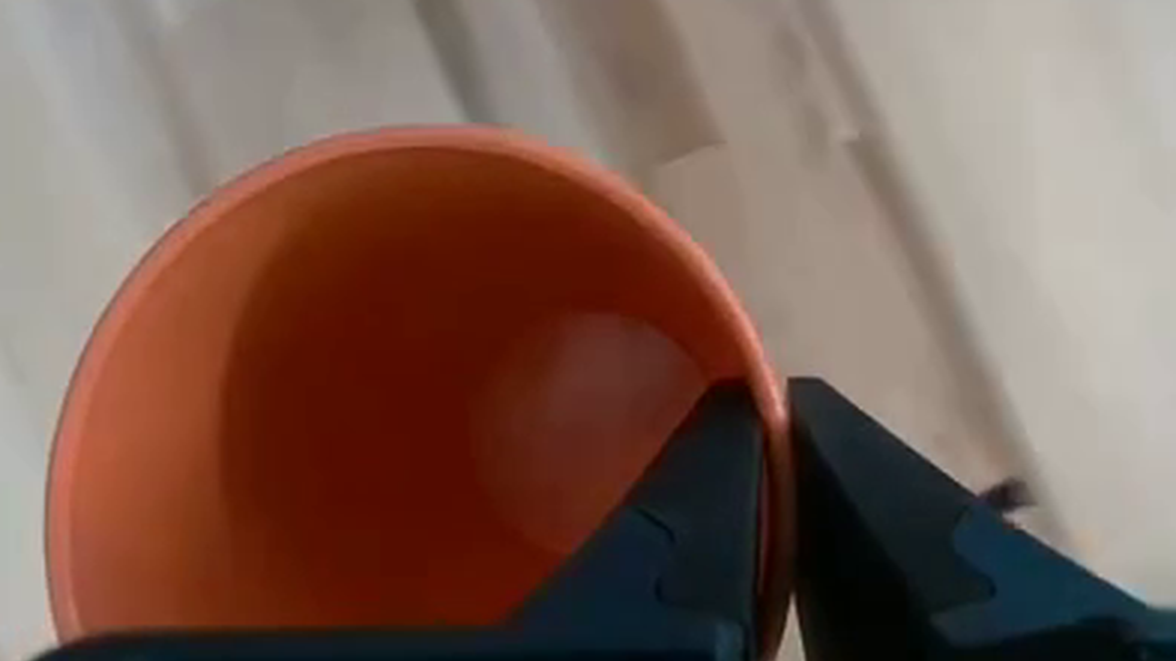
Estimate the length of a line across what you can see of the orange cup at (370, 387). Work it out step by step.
Physical size ≈ 6.9 cm
Opposite edges: (76, 376), (782, 403)
Apparent size = sqrt((782 - 76)^2 + (403 - 376)^2) = 707 px
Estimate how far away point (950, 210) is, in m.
0.387
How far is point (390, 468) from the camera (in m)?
0.142
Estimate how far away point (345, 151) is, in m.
0.098
